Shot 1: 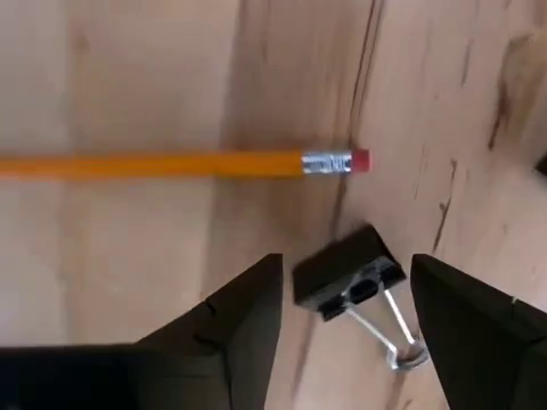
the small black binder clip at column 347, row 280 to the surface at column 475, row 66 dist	72 mm
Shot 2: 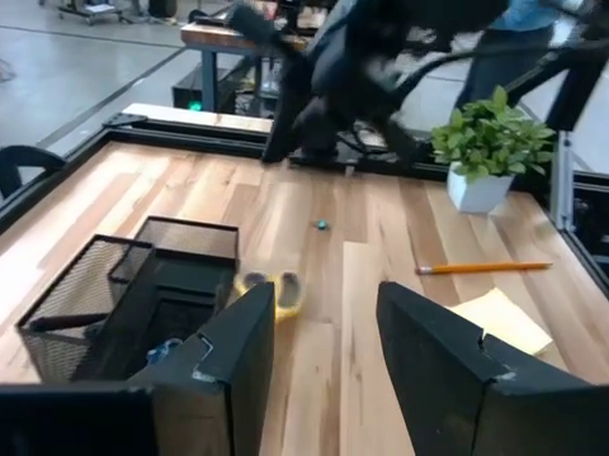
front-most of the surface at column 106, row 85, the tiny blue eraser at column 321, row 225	the tiny blue eraser at column 321, row 225
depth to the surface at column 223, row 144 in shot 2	706 mm
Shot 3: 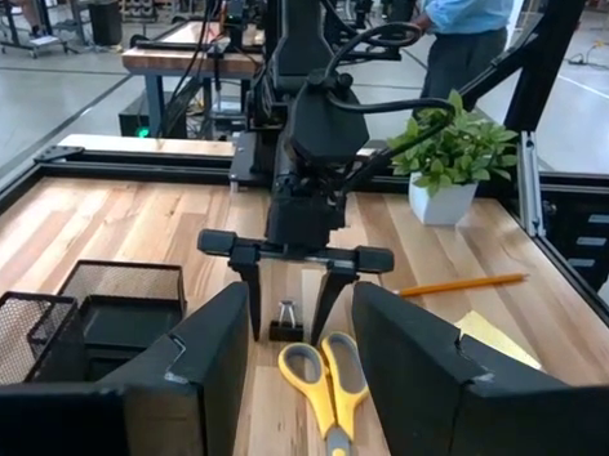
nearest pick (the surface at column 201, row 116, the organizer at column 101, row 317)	the organizer at column 101, row 317
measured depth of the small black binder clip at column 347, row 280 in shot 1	115 mm
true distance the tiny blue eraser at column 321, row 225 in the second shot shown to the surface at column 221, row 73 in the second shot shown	1462 mm
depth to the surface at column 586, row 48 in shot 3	5415 mm
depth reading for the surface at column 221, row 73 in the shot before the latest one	1794 mm
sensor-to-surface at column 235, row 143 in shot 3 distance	766 mm
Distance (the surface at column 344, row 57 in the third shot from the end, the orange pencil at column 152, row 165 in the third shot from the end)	67 mm
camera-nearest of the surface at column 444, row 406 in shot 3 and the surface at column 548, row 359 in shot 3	the surface at column 444, row 406 in shot 3
